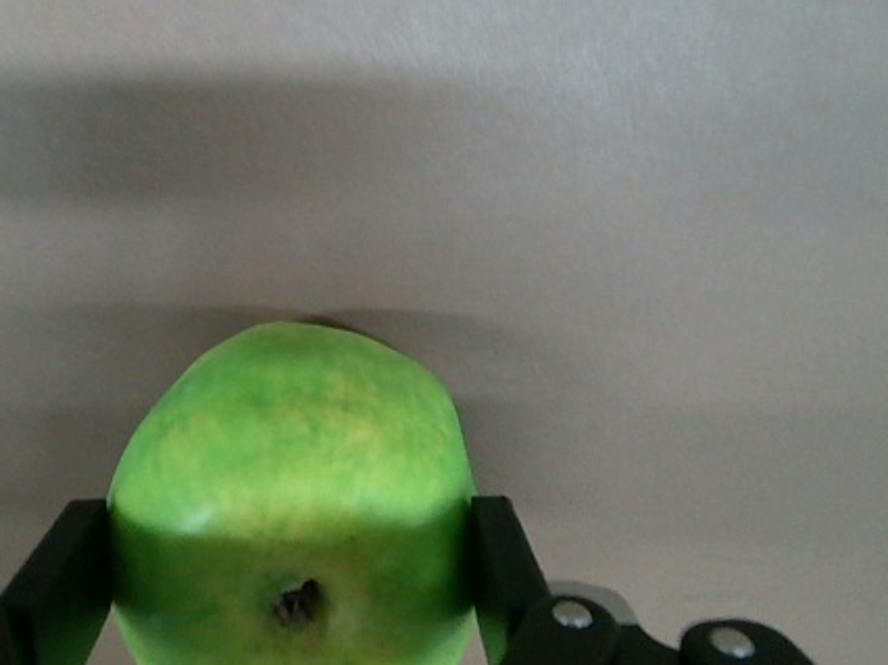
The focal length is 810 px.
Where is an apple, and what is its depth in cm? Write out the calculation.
Position in the image: (288, 501)
Edge pixels: (113, 527), (463, 527)
Size in pixels = 463 - 113 = 350 px
Physical size: about 6.3 cm
Distance from the camera = focal length * physical size / size in pixels = 810 * 6.3 / 350 = 14.6 cm
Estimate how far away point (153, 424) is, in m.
0.151
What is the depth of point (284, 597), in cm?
13.4
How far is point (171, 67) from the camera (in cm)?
18.6
